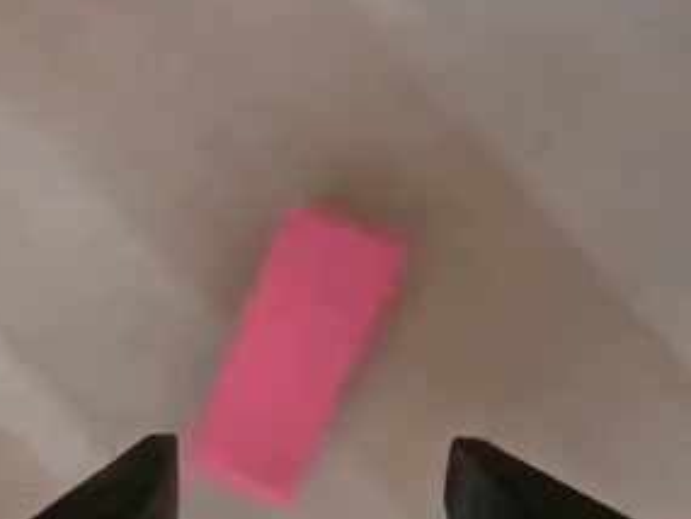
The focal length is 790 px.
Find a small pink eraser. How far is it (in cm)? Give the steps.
Pixel: (301, 352)
Opposite edges: (238, 493), (352, 220)
Size in the image = sqrt((352 - 238)**2 + (493 - 220)**2) = 296 px
Actual size ~ 5.1 cm
Depth = focal length * actual size / size in the image = 790 * 5.1 / 296 = 13.6 cm
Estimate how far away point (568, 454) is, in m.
0.127
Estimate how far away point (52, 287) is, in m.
0.139
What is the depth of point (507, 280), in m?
0.124
